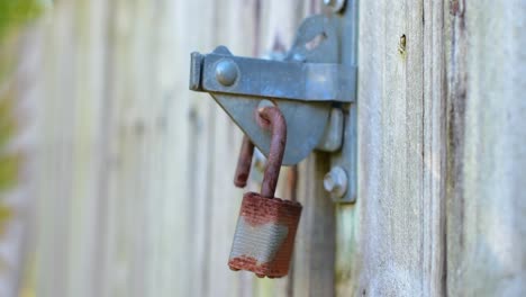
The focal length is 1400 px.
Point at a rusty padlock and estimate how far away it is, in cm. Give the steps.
Pixel: (266, 213)
Edges: (260, 276), (275, 107)
Span in the image = √((275 - 260)² + (276 - 107)²) = 170 px
Physical span ≈ 8.5 cm
Distance = focal length · physical span / span in the image = 1400 · 8.5 / 170 = 70.0 cm
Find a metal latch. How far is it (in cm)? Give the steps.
Pixel: (287, 89)
Edges: (192, 64), (347, 107)
Span in the image = √((347 - 192)² + (107 - 64)²) = 161 px
Physical span ≈ 8.6 cm
Distance = focal length · physical span / span in the image = 1400 · 8.6 / 161 = 74.8 cm
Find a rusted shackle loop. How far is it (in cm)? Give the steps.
Pixel: (275, 146)
Edges: (271, 197), (273, 107)
Span in the image = √((273 - 271)² + (197 - 107)²) = 90 px
Physical span ≈ 4.5 cm
Distance = focal length · physical span / span in the image = 1400 · 4.5 / 90 = 70.0 cm
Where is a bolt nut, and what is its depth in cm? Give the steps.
Pixel: (336, 181)
Edges: (335, 167), (338, 197)
Span in the image = √((338 - 335)² + (197 - 167)²) = 30 px
Physical span ≈ 1.6 cm
Distance = focal length · physical span / span in the image = 1400 · 1.6 / 30 = 74.7 cm
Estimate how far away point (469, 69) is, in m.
0.617
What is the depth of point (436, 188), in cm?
64.0
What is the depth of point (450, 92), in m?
0.631
